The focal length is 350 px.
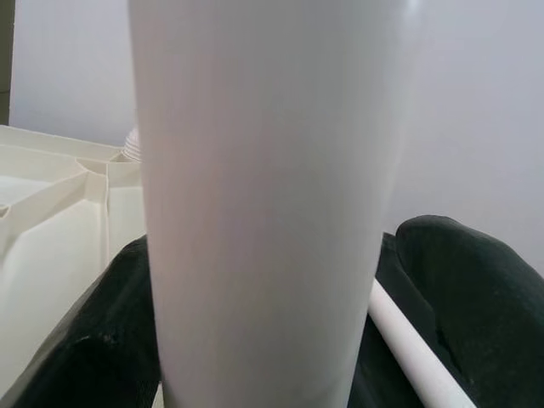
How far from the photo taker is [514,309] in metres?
0.06

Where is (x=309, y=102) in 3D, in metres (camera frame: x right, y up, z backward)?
(0.005, 0.013, -0.046)

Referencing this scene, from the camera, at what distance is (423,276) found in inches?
3.26

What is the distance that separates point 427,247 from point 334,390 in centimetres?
3.9

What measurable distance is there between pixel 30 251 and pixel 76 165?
0.13m

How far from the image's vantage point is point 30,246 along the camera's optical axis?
281mm

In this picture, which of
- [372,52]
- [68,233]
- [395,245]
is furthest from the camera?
[68,233]

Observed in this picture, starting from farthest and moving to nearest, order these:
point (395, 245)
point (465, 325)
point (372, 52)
point (395, 245) → point (465, 325) → point (372, 52)

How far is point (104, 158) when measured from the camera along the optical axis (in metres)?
0.41

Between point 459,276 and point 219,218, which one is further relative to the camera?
point 459,276

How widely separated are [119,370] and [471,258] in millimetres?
70

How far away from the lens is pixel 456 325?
71 mm

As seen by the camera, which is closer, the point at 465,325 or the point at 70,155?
the point at 465,325

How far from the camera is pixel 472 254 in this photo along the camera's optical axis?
0.07m

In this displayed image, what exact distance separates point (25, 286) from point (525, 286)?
0.29 m

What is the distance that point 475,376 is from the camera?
2.56 inches

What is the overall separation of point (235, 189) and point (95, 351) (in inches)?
1.48

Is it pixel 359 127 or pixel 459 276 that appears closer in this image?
pixel 359 127

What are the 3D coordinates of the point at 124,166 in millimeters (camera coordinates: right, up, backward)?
(-175, 40, -406)

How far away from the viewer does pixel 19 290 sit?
0.24 m

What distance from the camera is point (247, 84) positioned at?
46 mm

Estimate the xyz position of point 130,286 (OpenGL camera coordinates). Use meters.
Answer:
(-0.027, -0.017, -0.066)

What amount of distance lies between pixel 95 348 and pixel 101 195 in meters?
0.35
